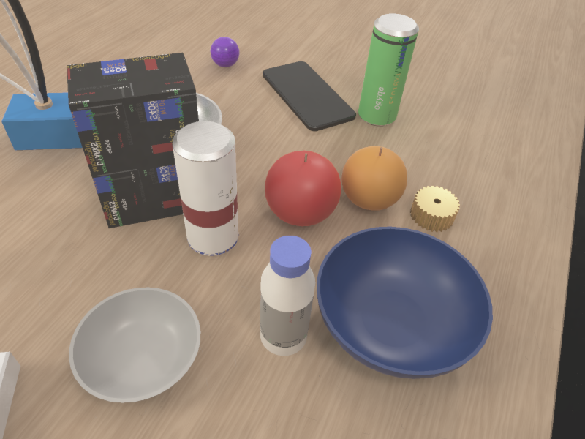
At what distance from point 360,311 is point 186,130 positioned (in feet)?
0.747

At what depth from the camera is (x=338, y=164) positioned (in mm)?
615

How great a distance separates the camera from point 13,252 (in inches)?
19.60

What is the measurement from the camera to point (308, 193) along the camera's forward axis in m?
0.490

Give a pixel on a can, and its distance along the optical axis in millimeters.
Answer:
(208, 186), 432 millimeters

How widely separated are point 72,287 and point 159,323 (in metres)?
0.098

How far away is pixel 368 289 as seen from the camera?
486 mm

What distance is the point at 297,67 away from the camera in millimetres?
746

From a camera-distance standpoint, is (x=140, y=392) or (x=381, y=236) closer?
(x=140, y=392)

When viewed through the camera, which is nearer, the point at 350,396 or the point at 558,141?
the point at 350,396

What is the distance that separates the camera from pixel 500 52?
32.62 inches

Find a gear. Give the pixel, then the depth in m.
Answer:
(434, 208), 0.539 m

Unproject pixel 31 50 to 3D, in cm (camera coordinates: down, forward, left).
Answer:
(-18.0, 53.3, 27.9)

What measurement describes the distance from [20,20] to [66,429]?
0.391 m

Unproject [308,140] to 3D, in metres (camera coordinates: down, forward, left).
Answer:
(-0.102, 0.644, -0.021)

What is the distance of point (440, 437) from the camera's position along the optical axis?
398 millimetres

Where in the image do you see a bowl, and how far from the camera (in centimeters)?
(404, 302), 47.9 centimeters

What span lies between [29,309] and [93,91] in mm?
206

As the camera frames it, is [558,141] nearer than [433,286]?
No

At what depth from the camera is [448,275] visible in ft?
1.569

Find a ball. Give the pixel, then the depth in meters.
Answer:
(224, 52), 0.718 meters
